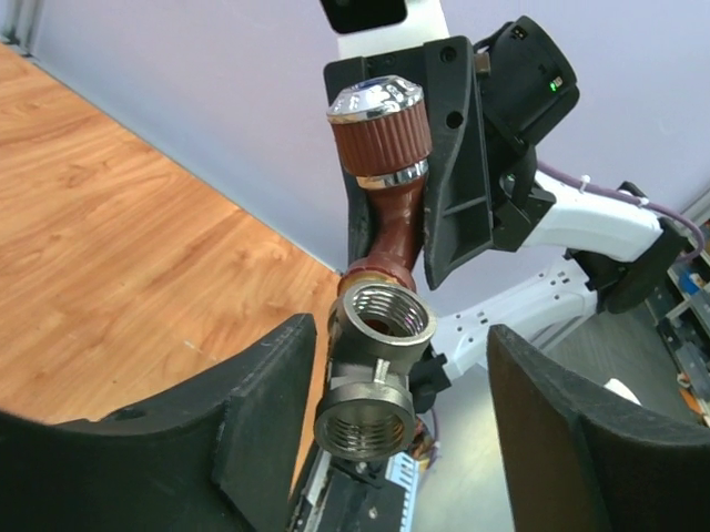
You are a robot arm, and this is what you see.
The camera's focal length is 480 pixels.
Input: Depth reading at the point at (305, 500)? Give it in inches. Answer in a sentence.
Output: The depth at the point at (305, 500) is 19.9 inches.
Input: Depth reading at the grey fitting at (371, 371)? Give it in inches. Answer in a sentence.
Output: The depth at the grey fitting at (371, 371) is 4.8 inches.
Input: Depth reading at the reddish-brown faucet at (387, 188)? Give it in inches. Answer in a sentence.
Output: The depth at the reddish-brown faucet at (387, 188) is 7.4 inches.
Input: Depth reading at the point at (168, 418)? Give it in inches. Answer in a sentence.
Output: The depth at the point at (168, 418) is 2.8 inches.
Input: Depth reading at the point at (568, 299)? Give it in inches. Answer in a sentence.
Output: The depth at the point at (568, 299) is 20.7 inches.
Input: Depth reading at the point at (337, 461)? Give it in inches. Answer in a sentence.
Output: The depth at the point at (337, 461) is 21.7 inches.
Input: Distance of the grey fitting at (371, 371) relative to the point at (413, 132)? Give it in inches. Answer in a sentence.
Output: The real-world distance between the point at (413, 132) and the grey fitting at (371, 371) is approximately 3.8 inches.
